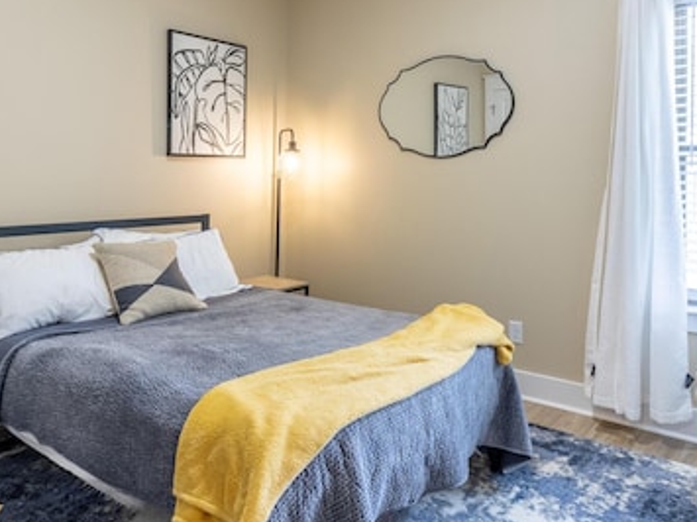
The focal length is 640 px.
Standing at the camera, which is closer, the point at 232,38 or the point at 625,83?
the point at 625,83

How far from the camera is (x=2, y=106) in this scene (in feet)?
9.83

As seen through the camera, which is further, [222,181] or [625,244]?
[222,181]

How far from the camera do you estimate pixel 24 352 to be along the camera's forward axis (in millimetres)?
2502

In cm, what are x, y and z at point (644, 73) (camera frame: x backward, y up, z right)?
(-292, 87, 137)

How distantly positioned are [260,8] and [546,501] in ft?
11.2

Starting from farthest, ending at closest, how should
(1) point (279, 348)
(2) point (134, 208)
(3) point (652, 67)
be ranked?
(2) point (134, 208)
(3) point (652, 67)
(1) point (279, 348)

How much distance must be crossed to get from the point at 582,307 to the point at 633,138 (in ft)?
2.98

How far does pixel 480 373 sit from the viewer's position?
2.49 meters

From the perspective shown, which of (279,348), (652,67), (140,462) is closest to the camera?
(140,462)

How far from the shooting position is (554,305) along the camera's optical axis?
3465 mm

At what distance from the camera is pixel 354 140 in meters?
4.16

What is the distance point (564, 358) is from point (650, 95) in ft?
4.63

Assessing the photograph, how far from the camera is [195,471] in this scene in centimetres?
179

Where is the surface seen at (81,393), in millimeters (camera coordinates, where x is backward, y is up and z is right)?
(-2204, -446, -910)

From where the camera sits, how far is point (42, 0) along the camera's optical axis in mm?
3084

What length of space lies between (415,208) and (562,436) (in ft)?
5.04

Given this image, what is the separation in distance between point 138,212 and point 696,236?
2929 mm

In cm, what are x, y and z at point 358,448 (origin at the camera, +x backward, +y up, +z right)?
(-181, -51, 3)

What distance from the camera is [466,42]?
11.8ft

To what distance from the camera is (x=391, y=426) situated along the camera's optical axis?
6.44 ft

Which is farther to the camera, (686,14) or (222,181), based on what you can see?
(222,181)

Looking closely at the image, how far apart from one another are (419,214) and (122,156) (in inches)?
69.6
